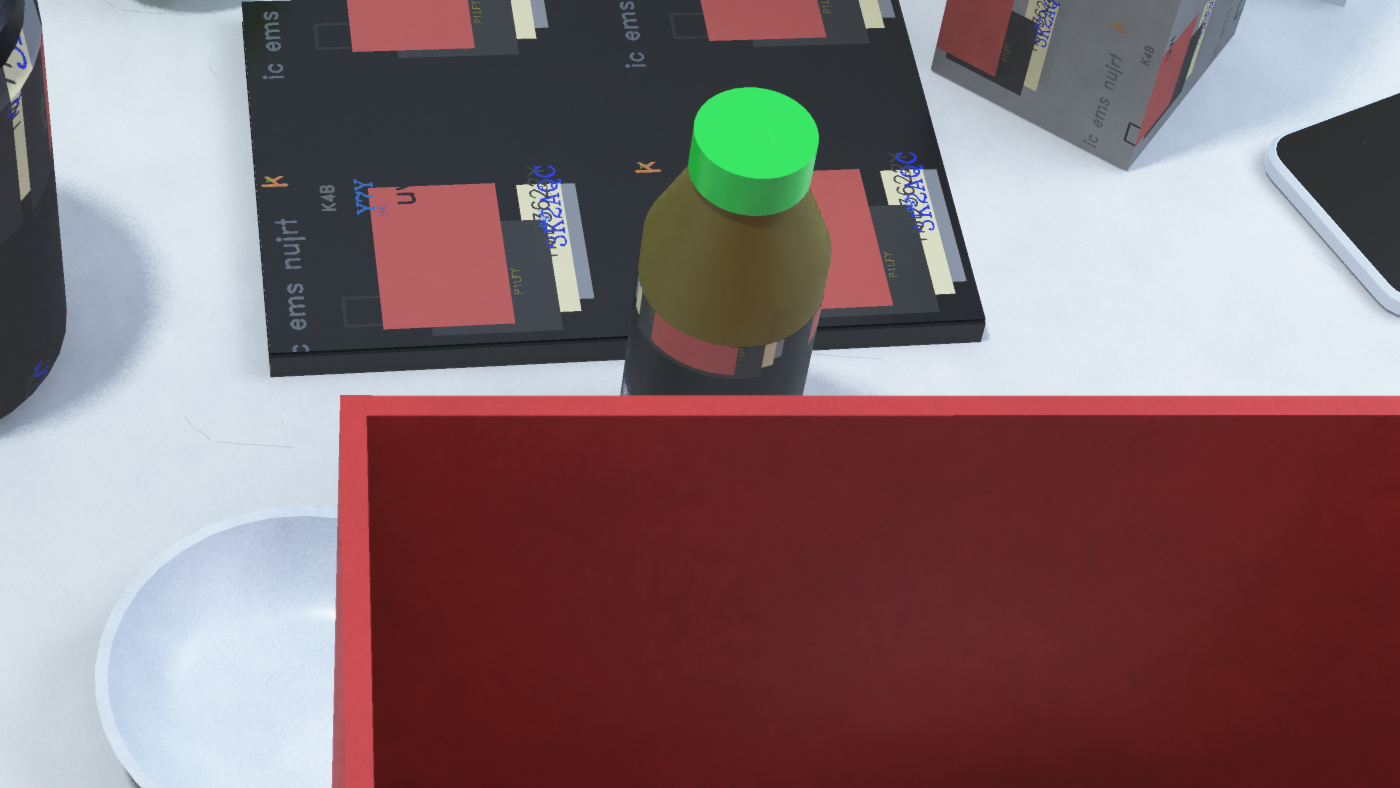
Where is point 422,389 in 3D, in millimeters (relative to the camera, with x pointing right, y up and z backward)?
(-76, 1, -817)

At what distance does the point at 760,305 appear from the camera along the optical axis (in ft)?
2.390

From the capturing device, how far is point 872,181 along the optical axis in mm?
871

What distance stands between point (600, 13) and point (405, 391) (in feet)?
0.499

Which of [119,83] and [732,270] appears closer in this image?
[732,270]

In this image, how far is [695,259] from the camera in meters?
0.725

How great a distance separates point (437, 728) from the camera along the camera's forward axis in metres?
0.612

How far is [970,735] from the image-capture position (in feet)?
2.072

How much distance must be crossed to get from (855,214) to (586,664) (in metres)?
0.293

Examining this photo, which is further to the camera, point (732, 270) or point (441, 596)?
point (732, 270)

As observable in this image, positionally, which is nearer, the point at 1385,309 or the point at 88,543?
the point at 88,543

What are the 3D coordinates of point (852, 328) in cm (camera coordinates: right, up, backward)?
(4.3, 1.8, -83.6)

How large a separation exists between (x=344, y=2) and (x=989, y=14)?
0.630ft

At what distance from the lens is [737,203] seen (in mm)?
711

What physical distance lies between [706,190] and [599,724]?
15.4 cm

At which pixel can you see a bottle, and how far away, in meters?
[732,258], 0.722 meters

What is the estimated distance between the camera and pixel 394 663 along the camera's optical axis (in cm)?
59.2

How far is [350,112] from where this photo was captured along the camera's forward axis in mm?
867
